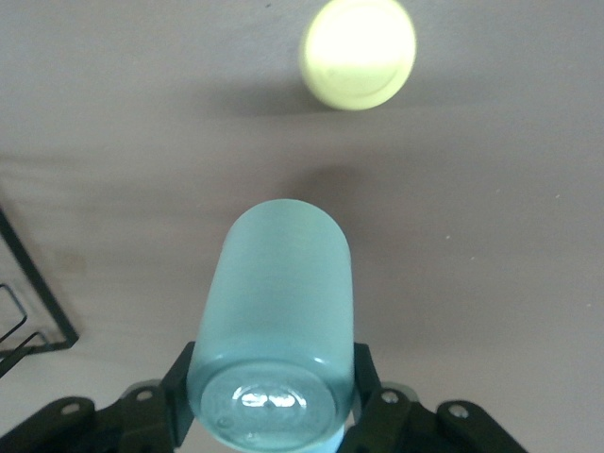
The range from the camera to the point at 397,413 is 10 cm.
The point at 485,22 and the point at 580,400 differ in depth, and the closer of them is the point at 485,22.
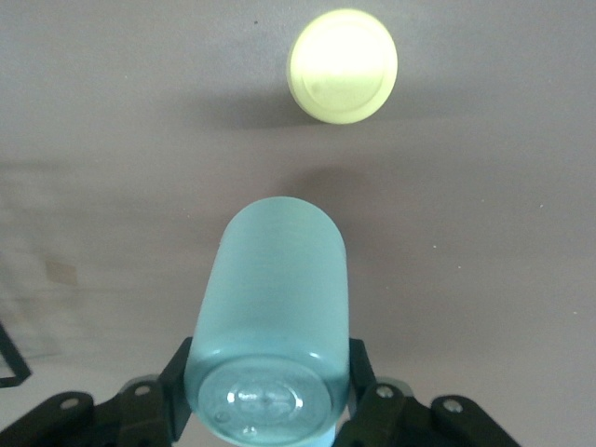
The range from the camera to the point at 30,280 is 35 cm.
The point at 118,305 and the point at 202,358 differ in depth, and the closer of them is the point at 202,358.
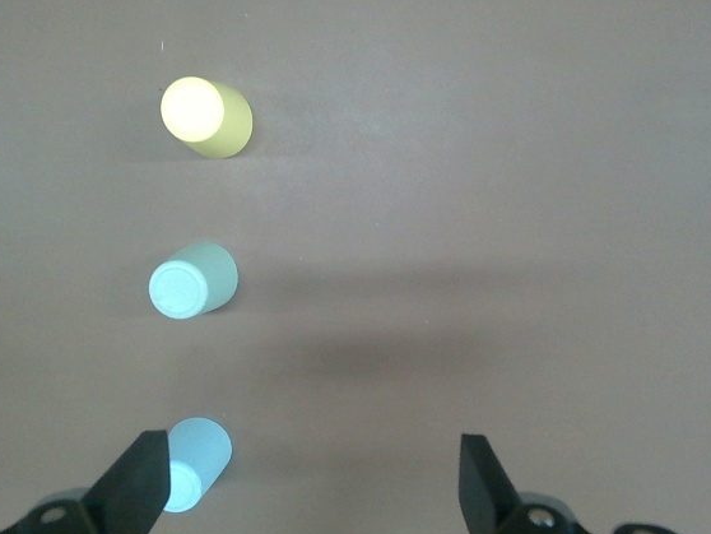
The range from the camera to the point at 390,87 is 51 cm.
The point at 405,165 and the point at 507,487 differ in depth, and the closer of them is the point at 507,487.
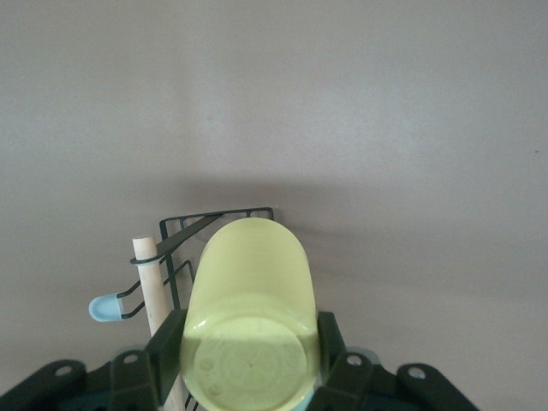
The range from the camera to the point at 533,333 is 36 cm.
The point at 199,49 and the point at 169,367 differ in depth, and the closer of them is the point at 169,367.
